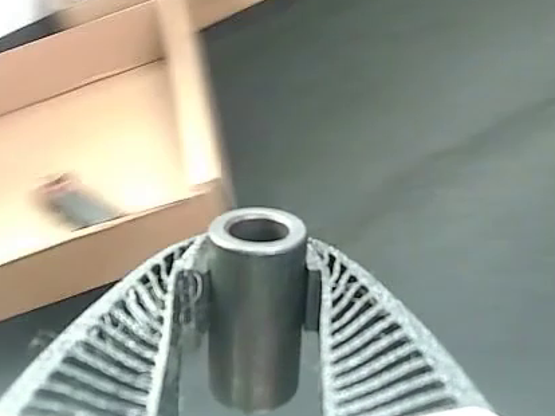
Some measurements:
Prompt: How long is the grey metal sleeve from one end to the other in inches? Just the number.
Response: 1.7

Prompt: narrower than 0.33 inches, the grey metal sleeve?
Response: no

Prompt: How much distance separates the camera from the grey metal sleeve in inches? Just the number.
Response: 4.7

